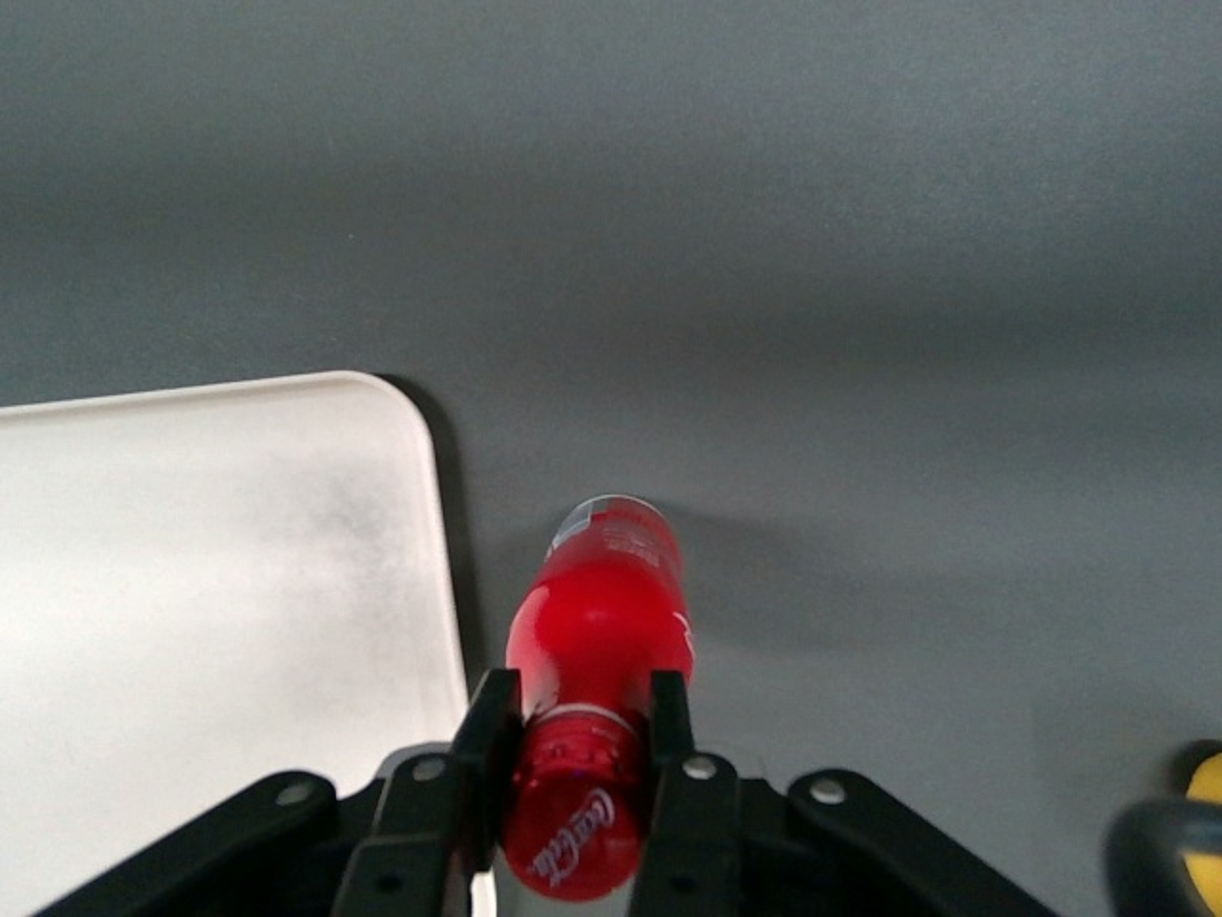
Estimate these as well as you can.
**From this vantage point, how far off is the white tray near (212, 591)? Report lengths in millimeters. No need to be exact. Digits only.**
308

